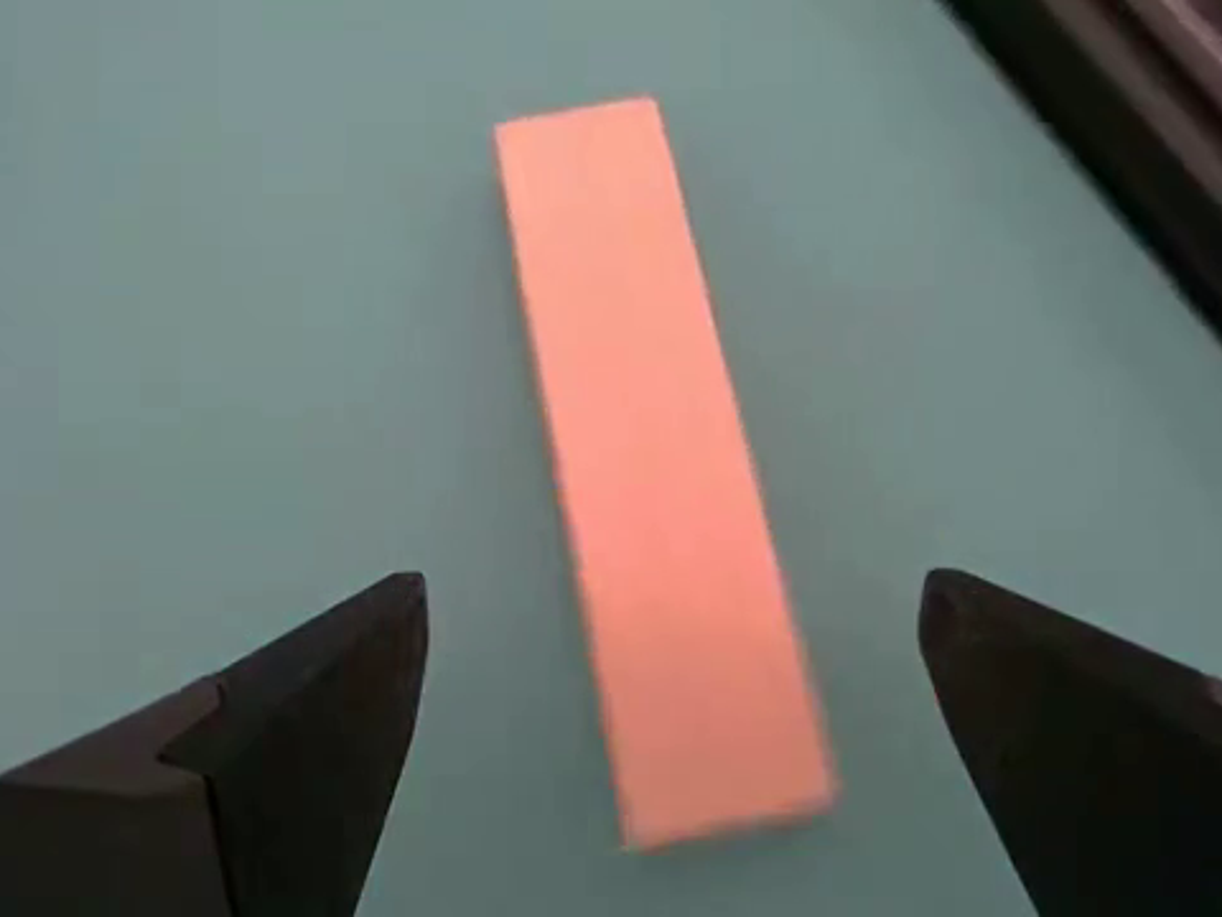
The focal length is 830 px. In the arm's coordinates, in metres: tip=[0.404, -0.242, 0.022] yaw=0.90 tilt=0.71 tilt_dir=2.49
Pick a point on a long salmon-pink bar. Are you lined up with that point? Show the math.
Long salmon-pink bar: pixel (665, 459)
Spot straight below the gripper: (664, 620)
Gap right in the picture ≈ 0.001 m
Gap up in the picture ≈ 0.025 m
Picture right, in the arm's axes = (cos(yaw), sin(yaw)) = (cos(0.90), sin(0.90)) = (0.622, 0.783)
Picture up, in the arm's axes = (-sin(yaw), cos(yaw)) = (-0.783, 0.622)
Move = gap right * picture right + gap up * picture up = 0.001 * (0.622, 0.783) + 0.025 * (-0.783, 0.622) = (-0.019, 0.016) m
Goal = tip + move = (0.404, -0.242) + (-0.019, 0.016) = (0.385, -0.226) m
Length of the move = sqrt((-0.019)^2 + 0.016^2) = 0.025 m
Lined up (within 0.02 m)? 0.025 >= 0.02, so no
